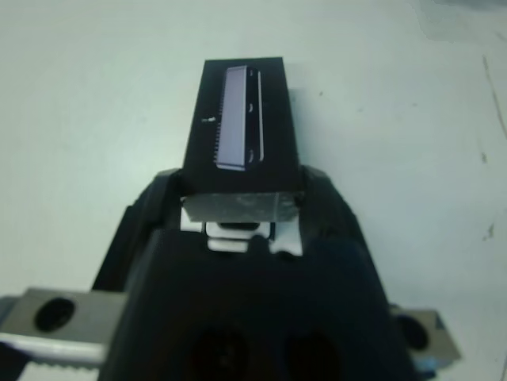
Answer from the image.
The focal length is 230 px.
check: width of the black box < 4 cm? Answer yes or no.
no

